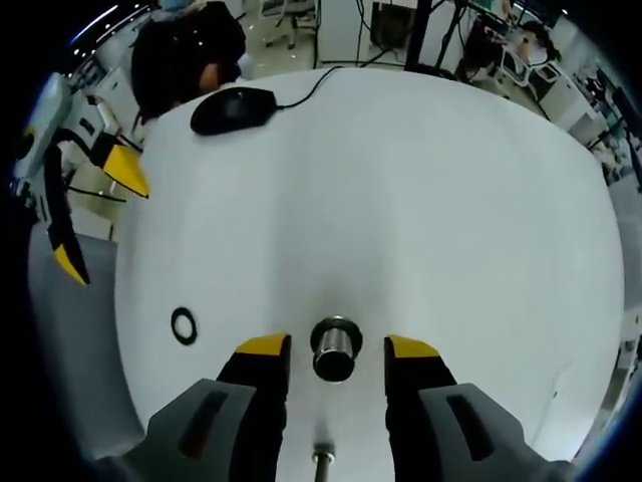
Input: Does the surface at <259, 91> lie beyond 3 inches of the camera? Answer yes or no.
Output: Yes
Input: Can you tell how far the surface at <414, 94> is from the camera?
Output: Approximately 7.9 inches
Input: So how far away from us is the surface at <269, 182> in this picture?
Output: Approximately 7.0 inches
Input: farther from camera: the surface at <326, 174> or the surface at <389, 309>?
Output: The surface at <326, 174>
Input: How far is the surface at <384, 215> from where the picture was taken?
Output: Approximately 6.6 inches
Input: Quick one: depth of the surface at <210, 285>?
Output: Approximately 6.3 inches
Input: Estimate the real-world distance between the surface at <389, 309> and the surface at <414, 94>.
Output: Approximately 9.7 inches
